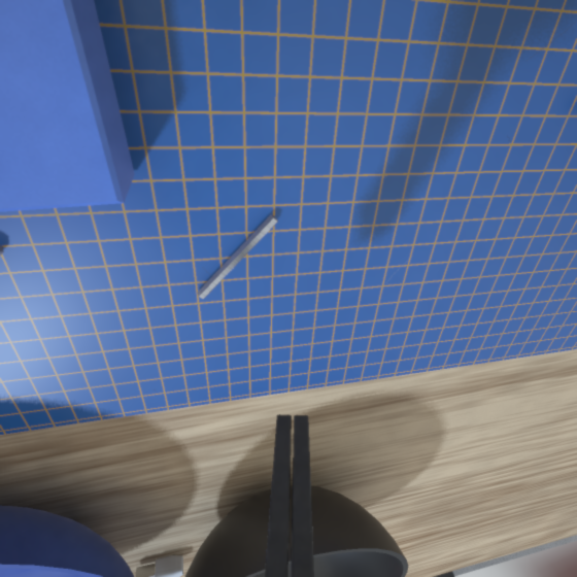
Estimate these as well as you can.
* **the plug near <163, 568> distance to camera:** 0.239m
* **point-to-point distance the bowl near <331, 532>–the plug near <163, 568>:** 0.136m
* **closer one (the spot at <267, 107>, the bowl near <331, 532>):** The spot at <267, 107>
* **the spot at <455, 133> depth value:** 0.118m
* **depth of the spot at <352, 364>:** 0.172m
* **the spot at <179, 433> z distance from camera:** 0.177m
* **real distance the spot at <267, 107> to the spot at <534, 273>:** 0.139m
